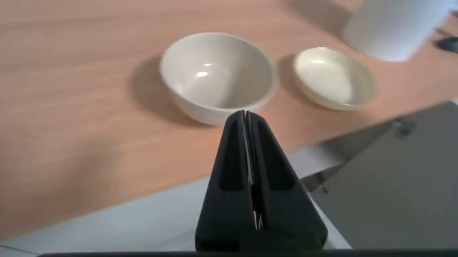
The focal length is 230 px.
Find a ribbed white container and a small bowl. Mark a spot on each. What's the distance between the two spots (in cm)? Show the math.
Ribbed white container: at (390, 26), depth ≈ 44.7 cm
Small bowl: at (334, 79), depth ≈ 41.9 cm
Gap across the image ≈ 16.5 cm
Depth gap = 44.7 - 41.9 = 2.8 cm
Distance = sqrt(gap across the image^2 + depth gap^2) = sqrt(16.5^2 + 2.8^2) = 16.7 cm
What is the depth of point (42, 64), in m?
0.338
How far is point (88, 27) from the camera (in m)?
0.399
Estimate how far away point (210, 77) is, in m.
0.359
